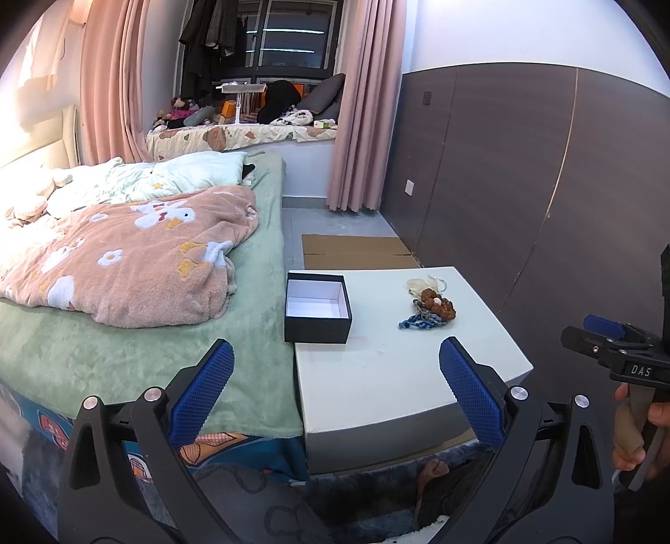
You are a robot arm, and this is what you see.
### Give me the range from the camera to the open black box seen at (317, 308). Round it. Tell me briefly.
Somewhere near 49 centimeters.

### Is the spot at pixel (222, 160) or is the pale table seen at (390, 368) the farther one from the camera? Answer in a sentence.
It would be the spot at pixel (222, 160).

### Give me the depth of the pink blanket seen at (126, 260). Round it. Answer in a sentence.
It's roughly 40 centimeters from the lens.

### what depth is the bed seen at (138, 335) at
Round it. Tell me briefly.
Maybe 35 centimeters.

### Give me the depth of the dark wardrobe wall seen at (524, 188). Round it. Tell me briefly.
Maybe 73 centimeters.

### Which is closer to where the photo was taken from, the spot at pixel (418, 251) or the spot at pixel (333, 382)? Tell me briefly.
The spot at pixel (333, 382).

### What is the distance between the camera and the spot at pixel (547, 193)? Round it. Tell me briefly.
62 centimeters from the camera.

